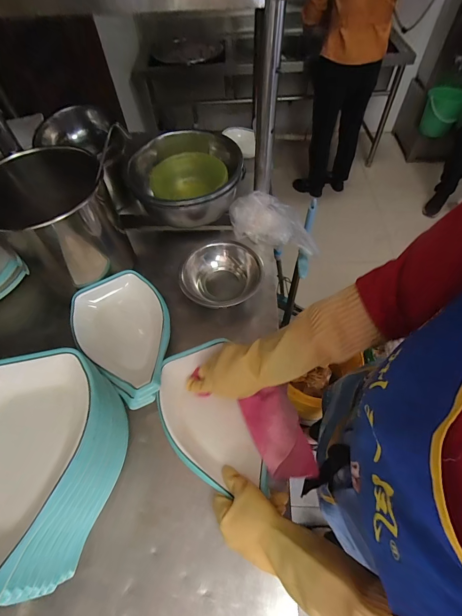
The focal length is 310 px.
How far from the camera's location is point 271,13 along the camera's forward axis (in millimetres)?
454

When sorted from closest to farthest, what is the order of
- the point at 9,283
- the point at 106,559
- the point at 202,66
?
the point at 106,559 < the point at 9,283 < the point at 202,66

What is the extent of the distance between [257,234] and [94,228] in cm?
35.4

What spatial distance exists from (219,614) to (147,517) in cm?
14.7

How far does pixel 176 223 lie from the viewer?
717mm

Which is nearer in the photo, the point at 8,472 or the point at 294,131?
the point at 8,472

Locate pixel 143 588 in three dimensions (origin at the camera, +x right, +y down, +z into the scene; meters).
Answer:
(-0.113, 0.362, 0.397)

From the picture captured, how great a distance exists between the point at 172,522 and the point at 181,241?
59.2cm

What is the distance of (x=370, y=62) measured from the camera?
5.605 feet

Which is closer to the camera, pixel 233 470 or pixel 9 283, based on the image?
pixel 233 470

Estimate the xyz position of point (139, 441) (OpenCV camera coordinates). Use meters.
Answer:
(-0.149, 0.218, 0.504)

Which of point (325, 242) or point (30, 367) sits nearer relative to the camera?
point (30, 367)

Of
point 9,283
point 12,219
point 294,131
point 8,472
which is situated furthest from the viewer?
point 294,131

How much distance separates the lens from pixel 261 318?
0.630 m

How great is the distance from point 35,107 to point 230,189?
1136 millimetres

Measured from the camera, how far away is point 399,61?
1872mm

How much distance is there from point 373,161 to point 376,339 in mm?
2537

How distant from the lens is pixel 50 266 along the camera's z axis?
0.573 metres

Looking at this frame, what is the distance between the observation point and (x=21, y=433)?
400mm

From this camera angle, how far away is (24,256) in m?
0.547

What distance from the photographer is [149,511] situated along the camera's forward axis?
449 mm

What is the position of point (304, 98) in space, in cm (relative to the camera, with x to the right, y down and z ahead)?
(49.0, -139.9, 205.3)

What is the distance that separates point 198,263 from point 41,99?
117.6 cm
